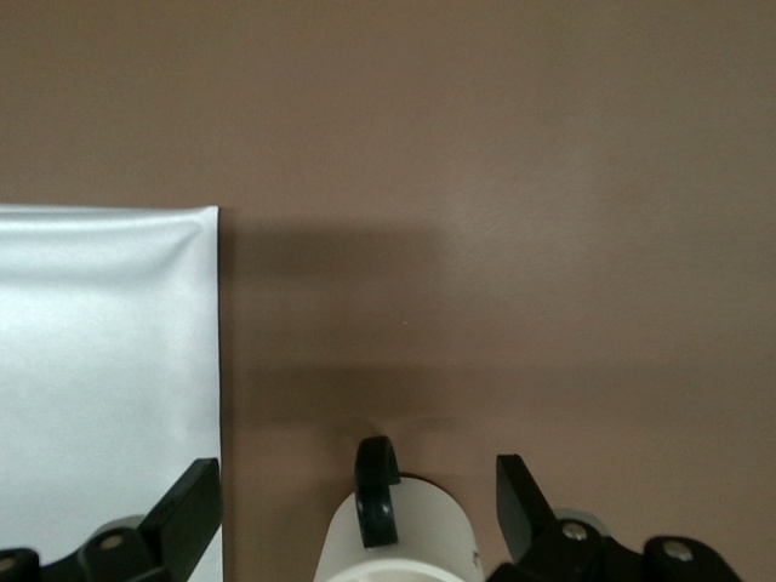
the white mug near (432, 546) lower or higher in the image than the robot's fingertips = lower
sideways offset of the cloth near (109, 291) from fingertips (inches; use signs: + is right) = -6
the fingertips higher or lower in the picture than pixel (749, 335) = lower
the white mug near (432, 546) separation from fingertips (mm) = 87
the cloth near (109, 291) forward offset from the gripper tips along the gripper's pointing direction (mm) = 133
